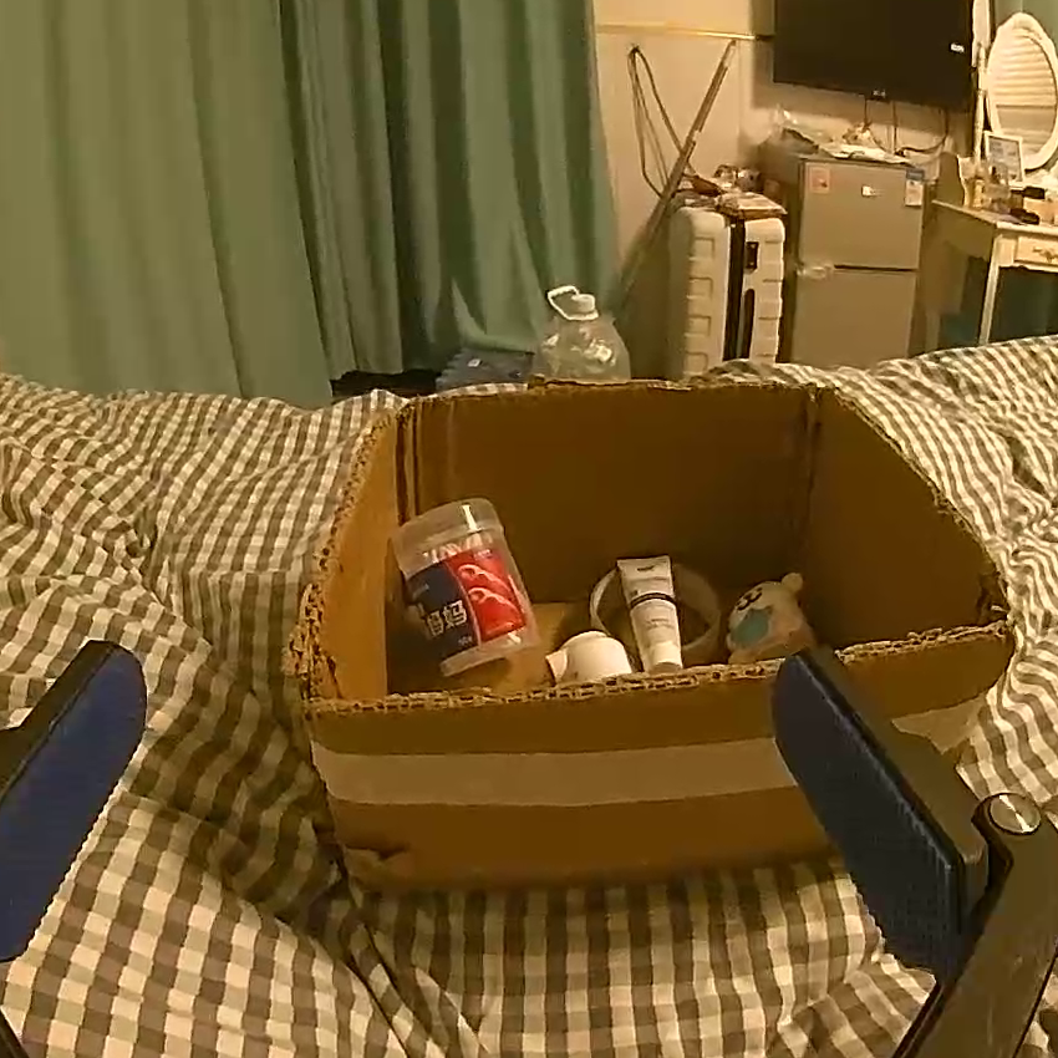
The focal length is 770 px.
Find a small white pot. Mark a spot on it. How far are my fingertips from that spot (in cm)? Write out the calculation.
Where the fingertips would meet: at (456, 633), depth ≈ 13.1 cm
Small white pot: at (590, 655), depth ≈ 38.3 cm
Forward = object depth - fingertip depth = 38.3 - 13.1 = 25.2 cm
Right of the fingertips ≈ 6.9 cm
Down from the fingertips ≈ 8.0 cm
Distance = √(forward² + right² + down²) = √(25.2² + 6.9² + 8.0²) = 27.3 cm
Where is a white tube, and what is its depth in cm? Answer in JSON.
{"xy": [652, 611], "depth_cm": 40.1}
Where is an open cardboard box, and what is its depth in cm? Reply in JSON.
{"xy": [550, 777], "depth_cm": 24.2}
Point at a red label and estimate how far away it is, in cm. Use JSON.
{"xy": [474, 581], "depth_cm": 39.7}
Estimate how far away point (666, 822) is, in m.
0.256
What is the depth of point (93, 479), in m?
0.566
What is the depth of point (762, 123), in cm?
209.2
